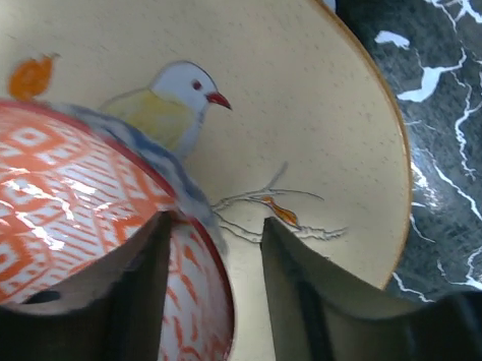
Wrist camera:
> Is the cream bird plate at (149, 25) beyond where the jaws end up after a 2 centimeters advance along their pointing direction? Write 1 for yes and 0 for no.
1
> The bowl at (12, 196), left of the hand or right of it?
left
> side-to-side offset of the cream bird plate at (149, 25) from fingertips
left 2.1 centimeters
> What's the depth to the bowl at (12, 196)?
13.8 centimeters
